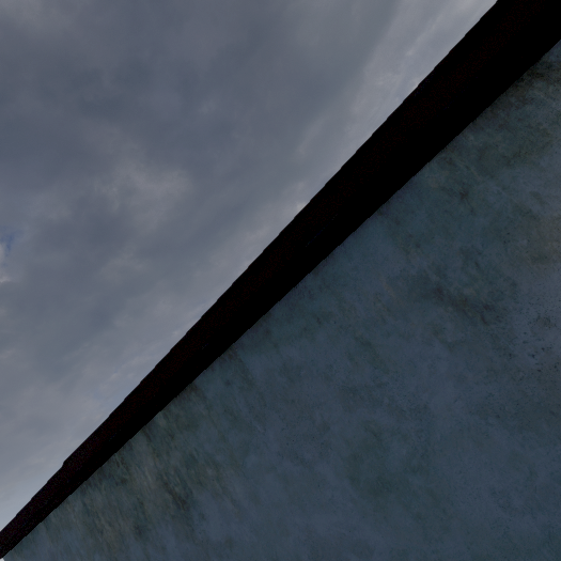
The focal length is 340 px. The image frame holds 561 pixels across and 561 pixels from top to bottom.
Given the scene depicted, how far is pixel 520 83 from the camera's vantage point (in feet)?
4.79

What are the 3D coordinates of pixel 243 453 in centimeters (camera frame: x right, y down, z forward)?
(-25, 117, 221)

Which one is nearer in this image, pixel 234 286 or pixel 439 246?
pixel 439 246

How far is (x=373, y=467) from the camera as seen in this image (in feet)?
5.80

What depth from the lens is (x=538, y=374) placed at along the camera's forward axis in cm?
142

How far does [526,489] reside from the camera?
144 cm

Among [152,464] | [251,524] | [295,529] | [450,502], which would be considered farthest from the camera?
[152,464]

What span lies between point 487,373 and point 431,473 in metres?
0.57

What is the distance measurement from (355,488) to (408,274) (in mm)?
1198

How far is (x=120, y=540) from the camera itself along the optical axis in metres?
2.97

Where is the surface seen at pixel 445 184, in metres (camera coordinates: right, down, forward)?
(0.74, -0.42, 1.60)

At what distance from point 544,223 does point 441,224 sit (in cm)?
37

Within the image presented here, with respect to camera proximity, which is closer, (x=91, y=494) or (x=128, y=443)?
(x=128, y=443)

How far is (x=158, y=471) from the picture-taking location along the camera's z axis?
105 inches

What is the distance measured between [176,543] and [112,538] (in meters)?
0.95

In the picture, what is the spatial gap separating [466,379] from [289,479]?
1.20 meters

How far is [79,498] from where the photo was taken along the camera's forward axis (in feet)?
10.9

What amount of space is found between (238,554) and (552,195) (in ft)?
9.01

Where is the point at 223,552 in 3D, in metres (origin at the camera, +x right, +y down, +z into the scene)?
(-0.41, 1.96, 2.32)

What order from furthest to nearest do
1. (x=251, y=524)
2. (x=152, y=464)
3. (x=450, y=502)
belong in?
(x=152, y=464)
(x=251, y=524)
(x=450, y=502)

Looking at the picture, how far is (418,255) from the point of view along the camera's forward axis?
1654 mm

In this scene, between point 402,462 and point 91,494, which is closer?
point 402,462

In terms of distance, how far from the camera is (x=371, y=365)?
1770 mm
